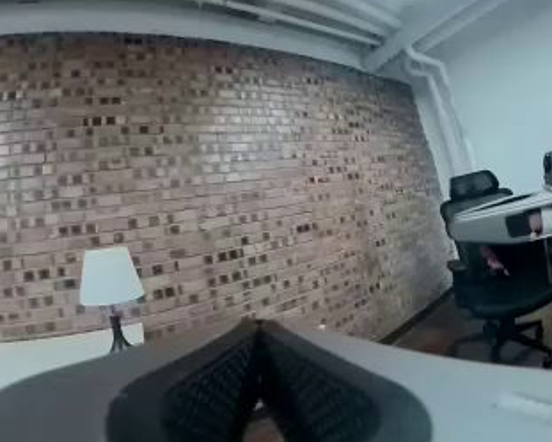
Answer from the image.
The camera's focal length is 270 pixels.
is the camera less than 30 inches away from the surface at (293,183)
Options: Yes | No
No

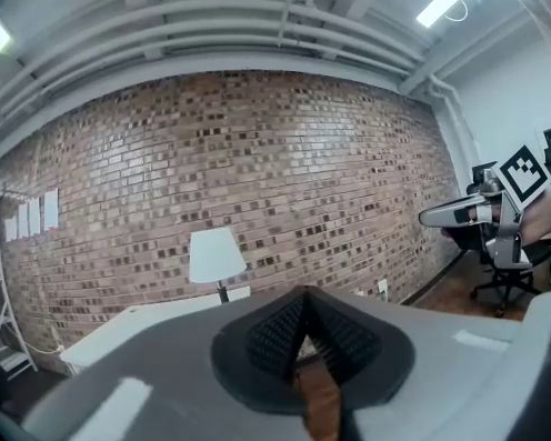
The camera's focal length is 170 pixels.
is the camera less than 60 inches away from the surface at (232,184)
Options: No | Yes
Yes

